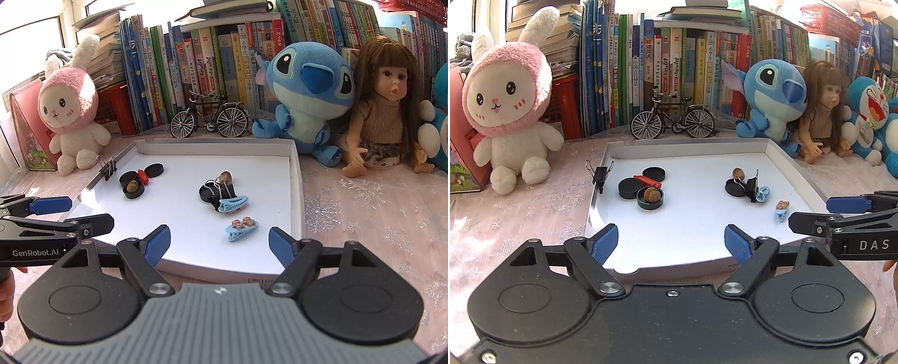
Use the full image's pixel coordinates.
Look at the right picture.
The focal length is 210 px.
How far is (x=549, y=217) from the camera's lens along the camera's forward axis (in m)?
0.23

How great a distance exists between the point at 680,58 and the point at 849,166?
0.46 metres

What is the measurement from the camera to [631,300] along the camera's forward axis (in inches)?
2.12

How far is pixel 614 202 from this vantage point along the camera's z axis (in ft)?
0.86

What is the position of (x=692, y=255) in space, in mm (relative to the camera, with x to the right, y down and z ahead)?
(20, 82, 206)

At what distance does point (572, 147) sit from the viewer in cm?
37.2

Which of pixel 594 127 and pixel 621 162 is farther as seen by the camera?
pixel 594 127

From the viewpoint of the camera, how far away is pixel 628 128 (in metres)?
0.43

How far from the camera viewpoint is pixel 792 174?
12.05 inches

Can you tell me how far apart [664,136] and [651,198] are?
203mm

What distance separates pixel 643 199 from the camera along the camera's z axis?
26.1 centimetres

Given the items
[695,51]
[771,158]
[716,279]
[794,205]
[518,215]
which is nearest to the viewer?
[716,279]

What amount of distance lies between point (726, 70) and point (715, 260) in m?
0.38

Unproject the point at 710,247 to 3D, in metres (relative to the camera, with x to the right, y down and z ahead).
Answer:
(0.041, 0.077, 0.215)

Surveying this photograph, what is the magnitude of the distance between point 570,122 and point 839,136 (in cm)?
62.4

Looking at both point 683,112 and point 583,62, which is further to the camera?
point 683,112

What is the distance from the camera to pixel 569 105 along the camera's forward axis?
35.6cm
